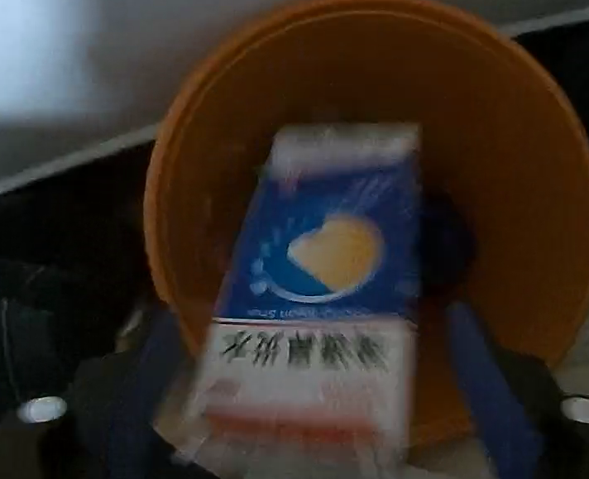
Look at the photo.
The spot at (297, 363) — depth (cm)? 10.0 cm.
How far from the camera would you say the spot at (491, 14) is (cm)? 36.8 cm.
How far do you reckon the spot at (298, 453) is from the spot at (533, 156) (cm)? 26.6 cm.
